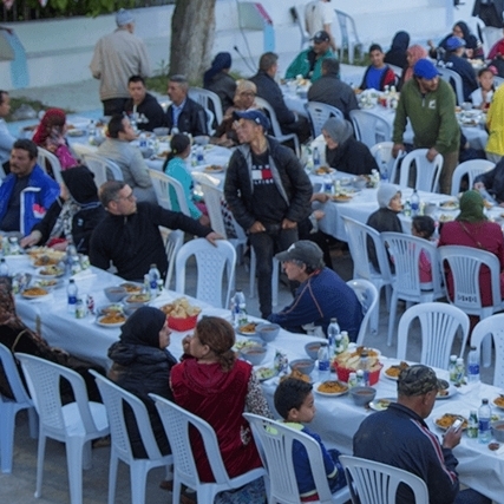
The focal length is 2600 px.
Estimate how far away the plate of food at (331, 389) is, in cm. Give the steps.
Opposite edges: (314, 388), (348, 388)
True span ~ 17.5 cm
Span in pixels = 348 - 314 = 34 px
Depth = focal length * true span / span in pixels = 2600 * 17.5 / 34 = 1338.2 cm
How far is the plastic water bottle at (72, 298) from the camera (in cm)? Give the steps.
Opposite edges: (71, 278), (72, 313)
True span ~ 22.0 cm
Span in pixels = sqrt((72 - 71)**2 + (313 - 278)**2) = 35 px
Depth = focal length * true span / span in pixels = 2600 * 22.0 / 35 = 1634.3 cm
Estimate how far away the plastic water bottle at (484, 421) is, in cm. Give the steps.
Opposite edges: (484, 398), (484, 443)
True span ~ 21.1 cm
Span in pixels = 443 - 398 = 45 px
Depth = focal length * true span / span in pixels = 2600 * 21.1 / 45 = 1219.1 cm
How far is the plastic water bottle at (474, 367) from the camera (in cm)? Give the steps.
Opposite edges: (473, 347), (473, 383)
True span ~ 18.6 cm
Span in pixels = 383 - 347 = 36 px
Depth = focal length * true span / span in pixels = 2600 * 18.6 / 36 = 1343.3 cm
